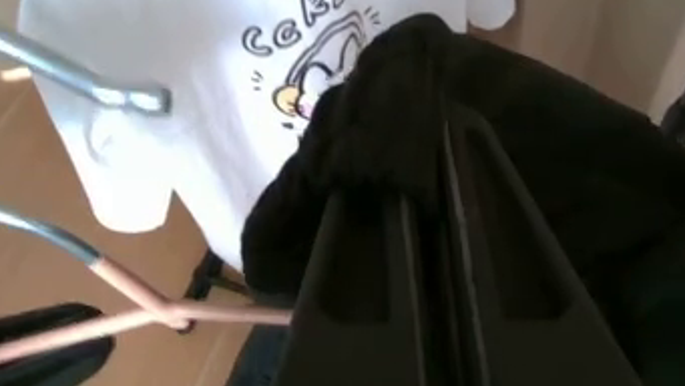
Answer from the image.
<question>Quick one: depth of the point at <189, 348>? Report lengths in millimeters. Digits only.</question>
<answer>1410</answer>
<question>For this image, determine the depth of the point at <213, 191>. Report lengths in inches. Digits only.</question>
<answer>27.6</answer>
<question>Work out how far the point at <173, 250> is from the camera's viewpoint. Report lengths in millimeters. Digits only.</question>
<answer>1532</answer>
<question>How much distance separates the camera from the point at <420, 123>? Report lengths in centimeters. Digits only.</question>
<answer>11.6</answer>
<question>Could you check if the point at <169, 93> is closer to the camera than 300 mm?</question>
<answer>no</answer>
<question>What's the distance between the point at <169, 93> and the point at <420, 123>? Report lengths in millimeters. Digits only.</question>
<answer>500</answer>
